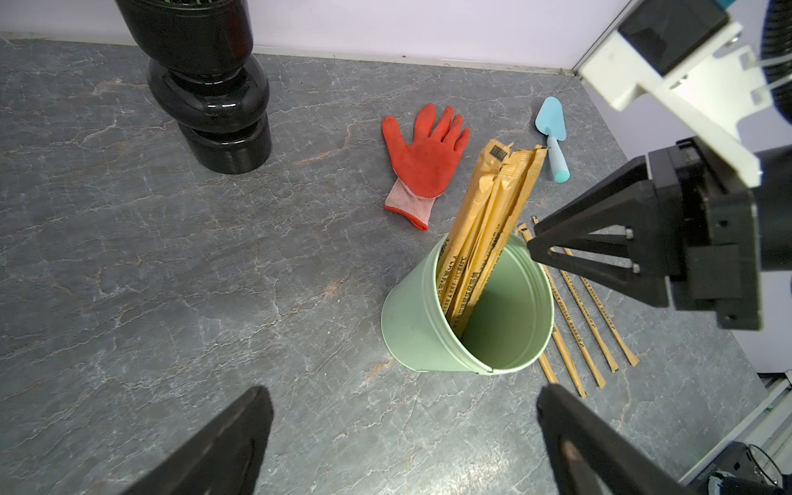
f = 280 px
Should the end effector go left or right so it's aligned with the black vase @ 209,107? The answer is left.
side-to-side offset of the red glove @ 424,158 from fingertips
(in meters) Around 0.039 m to the right.
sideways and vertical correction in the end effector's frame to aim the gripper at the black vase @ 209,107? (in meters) The gripper should go 0.179 m to the left and 0.077 m up.
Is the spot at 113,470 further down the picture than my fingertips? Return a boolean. True.
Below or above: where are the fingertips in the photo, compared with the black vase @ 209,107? In the photo, the fingertips are below the black vase @ 209,107.
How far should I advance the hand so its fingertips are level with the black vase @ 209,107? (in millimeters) 226 mm from the fingertips.
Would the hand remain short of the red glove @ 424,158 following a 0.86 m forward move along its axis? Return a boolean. False
